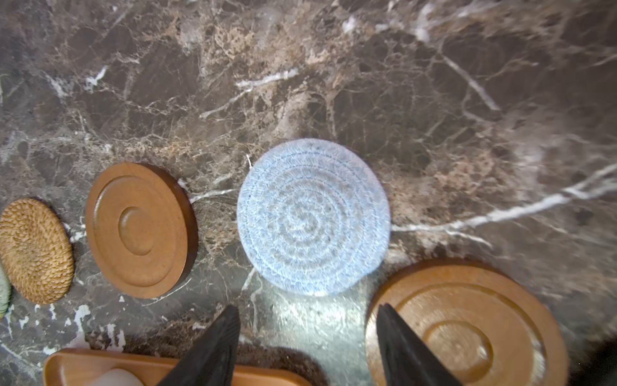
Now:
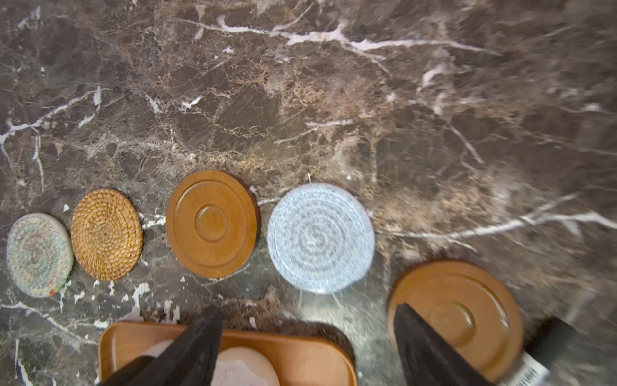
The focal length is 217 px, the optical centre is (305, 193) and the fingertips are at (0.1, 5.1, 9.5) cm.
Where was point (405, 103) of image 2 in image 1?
[371, 30]
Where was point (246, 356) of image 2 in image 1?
out of view
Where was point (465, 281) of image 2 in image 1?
[474, 293]
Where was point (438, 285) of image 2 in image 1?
[434, 298]
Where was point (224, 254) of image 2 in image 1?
[156, 269]
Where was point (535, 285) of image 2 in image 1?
[588, 293]
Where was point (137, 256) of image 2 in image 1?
[69, 275]
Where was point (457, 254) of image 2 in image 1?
[461, 252]
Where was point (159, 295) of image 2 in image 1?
[101, 318]
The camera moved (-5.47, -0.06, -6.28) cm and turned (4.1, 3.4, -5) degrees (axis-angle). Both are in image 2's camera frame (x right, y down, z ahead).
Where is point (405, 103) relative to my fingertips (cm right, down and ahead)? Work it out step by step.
In image 1: (371, 30)
Lens distortion: small
Without the rotation = (371, 30) rotated by (-4.1, -3.4, 5) degrees = (367, 61)
Shift in y = 61 − 103 = -42 px
Pixels from centre = 61 − 193 = -132 px
Depth = (focal length × move down − pixels from centre × move ahead) ÷ shift = (217 × (-0.06) − (-132) × (-6.28)) ÷ (-42) = (-13.02 − 828.96) ÷ (-42) = -841.98 ÷ (-42) = 20.0 cm
Right of the camera ≈ 9.3 cm
Down from the camera ≈ -7.8 cm
From the fingertips = (right, down, depth) − fingertips = (9.3, -7.8, 20.0) − (0.1, 5.1, 9.5) = (9.2, -12.9, 10.5) cm
Between the fingers? no
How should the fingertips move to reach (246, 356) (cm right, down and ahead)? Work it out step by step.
In image 1: out of view, so can't triangulate
Estimated depth ≈ 21.6 cm
Right of the camera ≈ -5.9 cm
Down from the camera ≈ 15.2 cm
From the fingertips = (right, down, depth) − fingertips = (-5.9, 15.2, 21.6) − (0.1, 5.1, 9.5) = (-6.0, 10.1, 12.1) cm
Between the fingers? no
